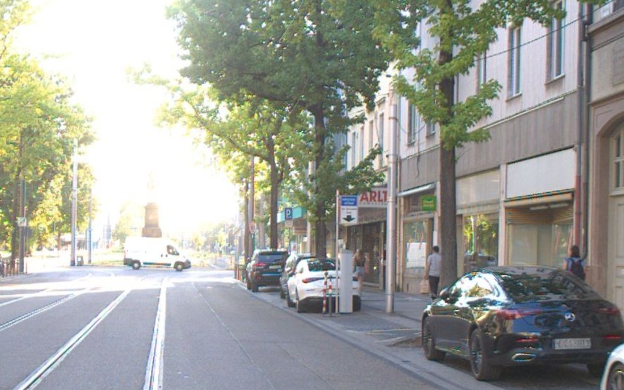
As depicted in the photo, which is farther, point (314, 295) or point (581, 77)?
point (314, 295)

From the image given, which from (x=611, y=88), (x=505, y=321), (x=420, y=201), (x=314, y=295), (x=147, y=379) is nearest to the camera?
(x=147, y=379)

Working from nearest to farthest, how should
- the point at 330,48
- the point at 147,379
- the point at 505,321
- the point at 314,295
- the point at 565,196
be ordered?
the point at 147,379 < the point at 505,321 < the point at 565,196 < the point at 314,295 < the point at 330,48

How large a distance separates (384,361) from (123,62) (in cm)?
3802

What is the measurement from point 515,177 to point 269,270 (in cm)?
2015

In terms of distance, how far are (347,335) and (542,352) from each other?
8925 mm

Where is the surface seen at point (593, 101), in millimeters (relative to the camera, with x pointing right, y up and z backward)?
(6078, 1924, -25828)

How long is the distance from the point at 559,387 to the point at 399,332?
933cm

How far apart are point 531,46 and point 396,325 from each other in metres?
8.48

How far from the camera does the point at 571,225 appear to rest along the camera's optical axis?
3211 centimetres

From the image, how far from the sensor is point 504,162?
106 feet

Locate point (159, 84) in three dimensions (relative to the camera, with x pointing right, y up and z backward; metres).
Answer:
(-7.23, 4.98, -54.13)

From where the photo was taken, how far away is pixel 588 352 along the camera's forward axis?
14561mm

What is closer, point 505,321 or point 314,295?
point 505,321

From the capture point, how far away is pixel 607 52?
2525 centimetres

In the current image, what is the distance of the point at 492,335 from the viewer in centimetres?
1465

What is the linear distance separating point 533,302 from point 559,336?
1.76ft

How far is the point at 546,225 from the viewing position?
3233 centimetres

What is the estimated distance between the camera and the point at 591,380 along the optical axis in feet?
49.3

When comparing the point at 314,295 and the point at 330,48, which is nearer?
the point at 314,295

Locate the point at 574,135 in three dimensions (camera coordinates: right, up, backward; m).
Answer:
(5.94, 1.29, -26.93)

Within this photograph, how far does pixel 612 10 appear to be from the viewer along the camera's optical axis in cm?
2504

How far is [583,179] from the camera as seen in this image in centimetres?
2628
